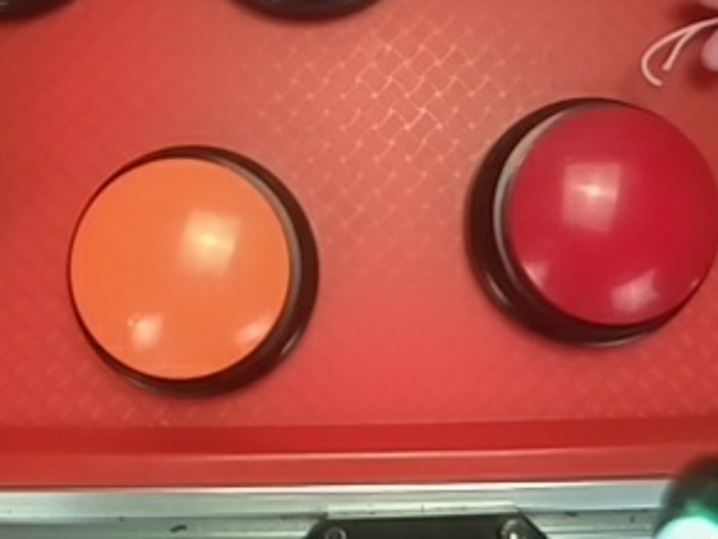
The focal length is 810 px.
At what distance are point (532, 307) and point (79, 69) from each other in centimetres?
18.2

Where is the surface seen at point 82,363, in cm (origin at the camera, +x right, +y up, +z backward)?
(-9.8, -3.3, -28.4)

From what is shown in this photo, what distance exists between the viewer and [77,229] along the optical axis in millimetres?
264

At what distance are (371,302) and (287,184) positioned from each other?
0.168ft

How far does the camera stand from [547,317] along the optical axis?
269 mm

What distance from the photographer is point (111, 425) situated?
282 millimetres

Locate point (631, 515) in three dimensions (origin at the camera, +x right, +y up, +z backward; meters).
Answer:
(0.094, -0.085, -0.274)

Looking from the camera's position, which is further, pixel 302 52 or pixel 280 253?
pixel 302 52

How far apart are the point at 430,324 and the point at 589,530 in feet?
0.294

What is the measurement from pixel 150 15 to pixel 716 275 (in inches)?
8.83

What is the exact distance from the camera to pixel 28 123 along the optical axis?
0.952ft

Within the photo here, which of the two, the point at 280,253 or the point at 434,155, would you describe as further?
the point at 434,155

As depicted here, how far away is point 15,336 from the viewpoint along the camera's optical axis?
28.4cm

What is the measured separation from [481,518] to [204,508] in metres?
0.094

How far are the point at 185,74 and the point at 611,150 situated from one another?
0.150 meters

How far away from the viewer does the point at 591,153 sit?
258 millimetres

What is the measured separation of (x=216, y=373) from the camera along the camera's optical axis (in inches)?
10.01

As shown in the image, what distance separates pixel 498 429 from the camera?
0.280m

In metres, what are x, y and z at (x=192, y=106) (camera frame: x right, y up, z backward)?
(-0.060, 0.058, -0.291)

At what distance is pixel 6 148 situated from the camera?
290 mm
